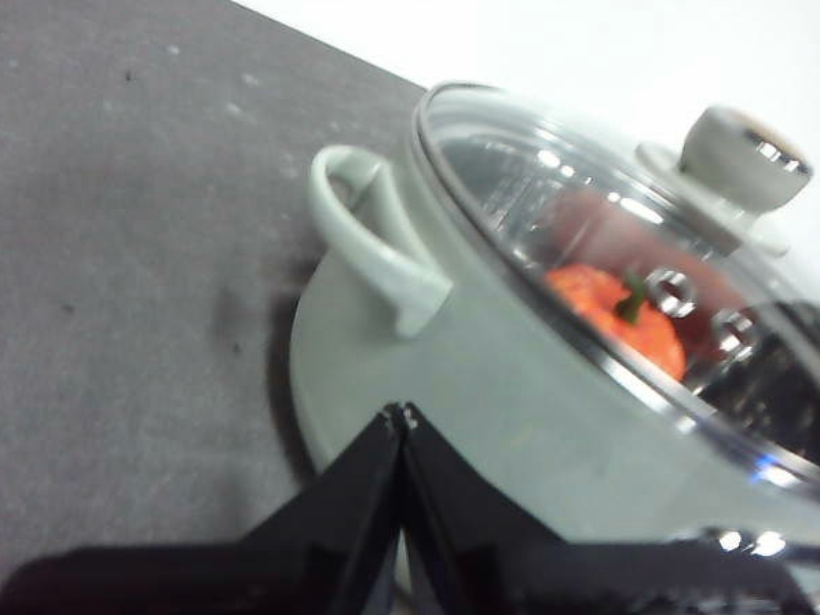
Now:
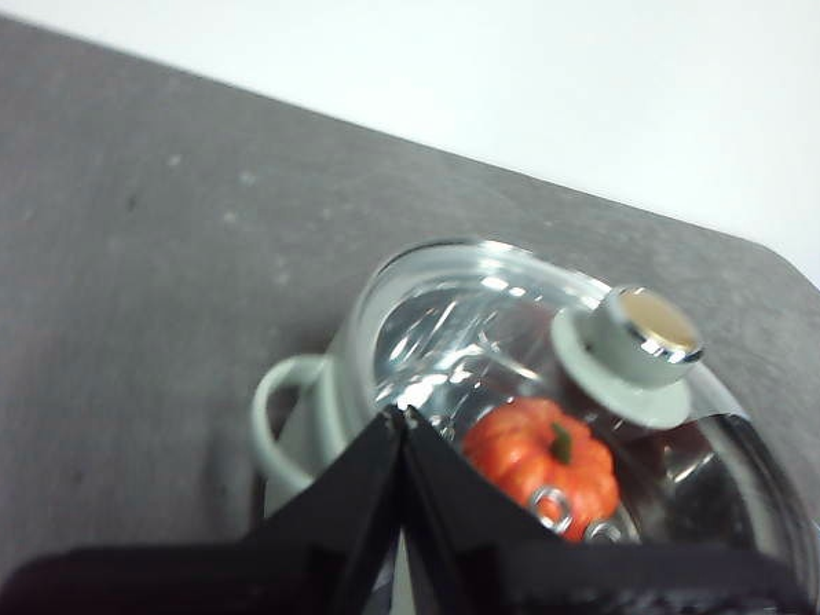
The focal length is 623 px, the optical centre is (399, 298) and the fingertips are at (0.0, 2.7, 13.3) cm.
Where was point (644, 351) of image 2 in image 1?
[761, 154]
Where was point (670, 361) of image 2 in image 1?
[786, 168]
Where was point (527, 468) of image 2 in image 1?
[596, 318]
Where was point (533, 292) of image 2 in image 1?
[582, 173]
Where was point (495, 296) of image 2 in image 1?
[549, 172]
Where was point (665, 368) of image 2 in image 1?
[779, 177]
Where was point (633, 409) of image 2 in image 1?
[739, 227]
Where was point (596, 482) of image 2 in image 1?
[663, 346]
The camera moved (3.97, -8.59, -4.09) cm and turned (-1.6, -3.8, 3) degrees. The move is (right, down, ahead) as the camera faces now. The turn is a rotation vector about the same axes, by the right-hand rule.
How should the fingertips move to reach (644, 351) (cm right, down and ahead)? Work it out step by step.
In image 1: (761, 154)
Lens distortion: small
Corrected for the turn = (761, 154) rotated by (1.6, 3.8, -3) degrees = (813, 108)
Shift in y = 108 - 351 = -243 px
Pixels from centre = 108 - 298 = -190 px
Depth = (focal length · move down - pixels from centre · move ahead) / shift = (623 · (-8.59) - (-190) · (-4.09)) / (-243) = (-5351.57 - 777.1) / (-243) = -6128.67 / (-243) = 25.2 cm
Right of the camera = (x - centre x) · depth / focal length = (644 - 399) · 25.2 / 623 = 9.9 cm
Down from the camera = (y - centre y) · depth / focal length = (351 - 298) · 25.2 / 623 = 2.1 cm
Offset = (right, down, depth) - fingertips = (9.9, 2.1, 25.2) - (0.0, 2.7, 13.3) = (9.9, -0.6, 11.9) cm
Would closing now pinch that exact spot? no
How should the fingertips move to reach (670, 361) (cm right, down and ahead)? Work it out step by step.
In image 1: (786, 168)
Lens distortion: small
Corrected for the turn = (786, 168) rotated by (1.6, 3.8, -3) degrees = (840, 121)
Shift in y = 121 - 361 = -240 px
Pixels from centre = 121 - 298 = -177 px
Depth = (focal length · move down - pixels from centre · move ahead) / shift = (623 · (-8.59) - (-177) · (-4.09)) / (-240) = (-5351.57 - 723.93) / (-240) = -6075.5 / (-240) = 25.3 cm
Right of the camera = (x - centre x) · depth / focal length = (670 - 399) · 25.3 / 623 = 11.0 cm
Down from the camera = (y - centre y) · depth / focal length = (361 - 298) · 25.3 / 623 = 2.6 cm
Offset = (right, down, depth) - fingertips = (11.0, 2.6, 25.3) - (0.0, 2.7, 13.3) = (11.0, -0.1, 12.0) cm
Would closing now pinch that exact spot? no
